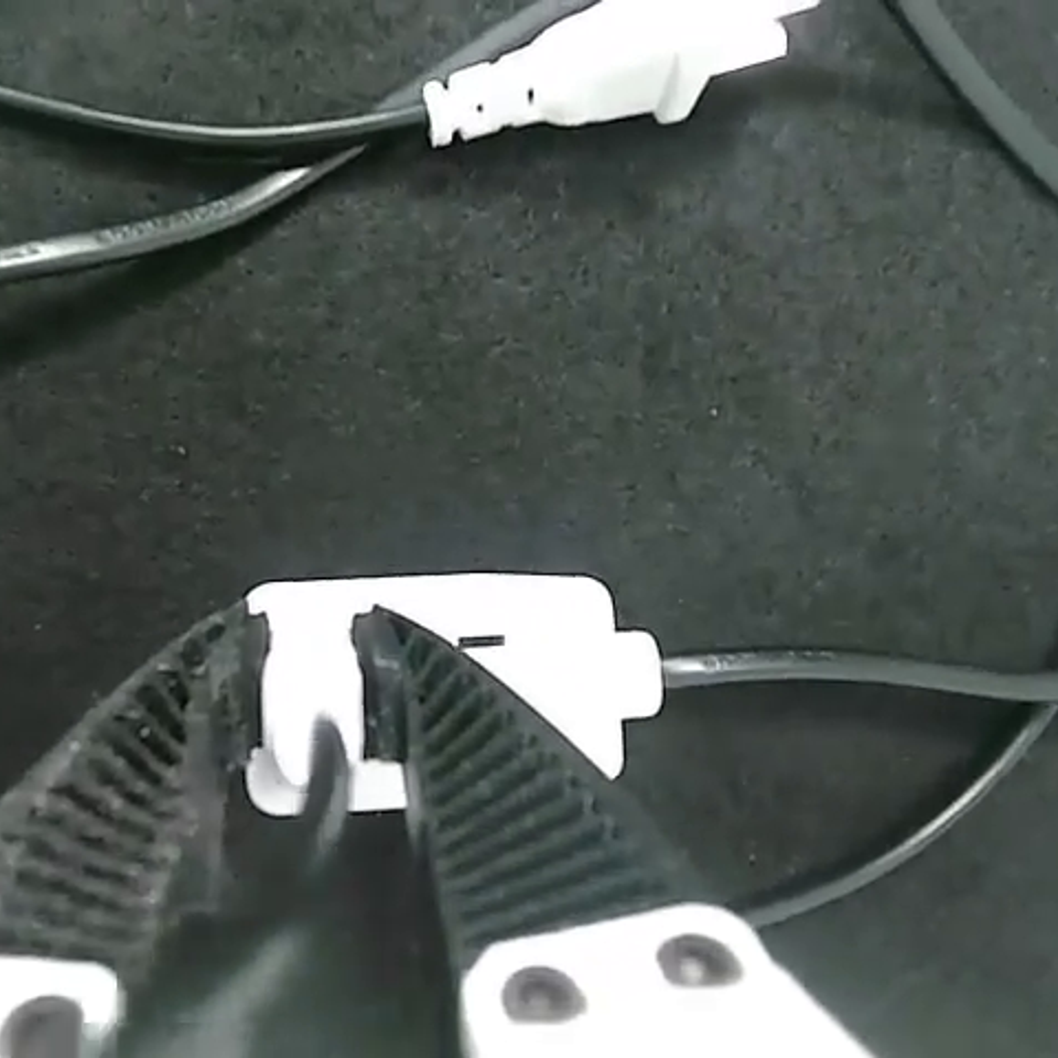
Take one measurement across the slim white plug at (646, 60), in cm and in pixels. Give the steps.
Real size ≈ 5.0 cm
Edges: (429, 83), (786, 46)
Size in pixels = sqrt((786 - 429)^2 + (83 - 46)^2) = 359 px
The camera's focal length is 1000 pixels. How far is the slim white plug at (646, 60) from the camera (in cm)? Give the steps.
Depth = focal length * real size / size in pixels = 1000 * 5.0 / 359 = 13.9 cm
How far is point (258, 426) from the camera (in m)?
0.141
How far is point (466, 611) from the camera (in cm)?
13.8
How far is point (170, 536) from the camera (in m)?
0.140
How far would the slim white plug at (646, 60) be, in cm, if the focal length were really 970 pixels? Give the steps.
Depth = focal length * real size / size in pixels = 970 * 5.0 / 359 = 13.5 cm
